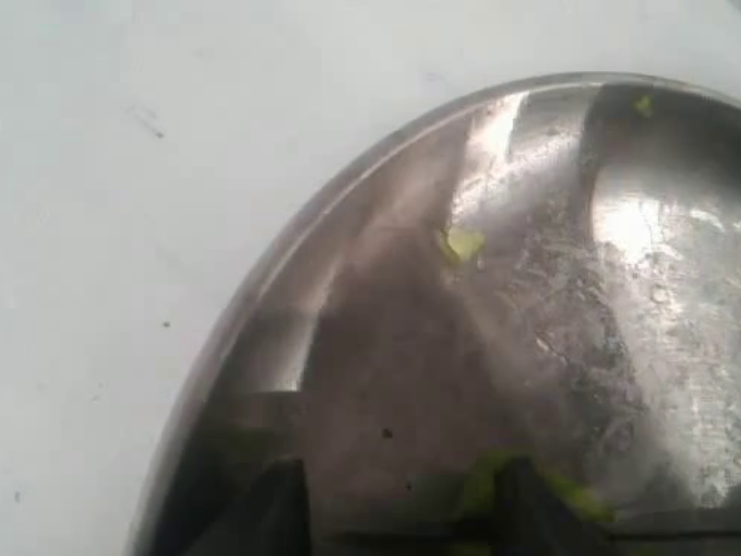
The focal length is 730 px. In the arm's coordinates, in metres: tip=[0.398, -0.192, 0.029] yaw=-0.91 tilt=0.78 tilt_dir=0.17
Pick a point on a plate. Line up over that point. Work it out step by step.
Plate: at (688, 267)
Spot straight below the gripper: (397, 518)
Error right in the image ≈ 0.067 m
Error up in the image ≈ 0.053 m
Image right, in the arm's axes = (cos(yaw), sin(yaw)) = (cos(-0.91), sin(-0.91)) = (0.614, -0.790)
Image up, in the arm's axes = (-sin(yaw), cos(yaw)) = (0.790, 0.614)
Move = error right · image right + error up · image up = 0.067 · (0.614, -0.790) + 0.053 · (0.790, 0.614) = (0.083, -0.020) m
Target = tip + move = (0.398, -0.192) + (0.083, -0.020) = (0.481, -0.212) m
Distance to move = √(0.083² + (-0.020)²) = 0.085 m
Lined up to begin with (within 0.02 m)? 0.085 ≥ 0.02, so no
